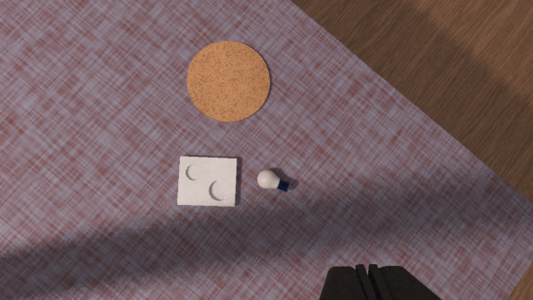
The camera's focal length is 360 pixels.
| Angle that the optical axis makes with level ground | 82 deg |
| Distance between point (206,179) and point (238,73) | 12.4 centimetres |
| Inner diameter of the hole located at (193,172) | 1.8 centimetres |
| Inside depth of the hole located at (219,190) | 0.5 centimetres |
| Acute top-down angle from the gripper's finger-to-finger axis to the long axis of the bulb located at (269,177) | 22 deg |
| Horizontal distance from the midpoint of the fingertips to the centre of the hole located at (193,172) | 8.2 centimetres |
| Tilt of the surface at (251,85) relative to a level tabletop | 0 deg |
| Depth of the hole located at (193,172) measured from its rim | 0.3 centimetres |
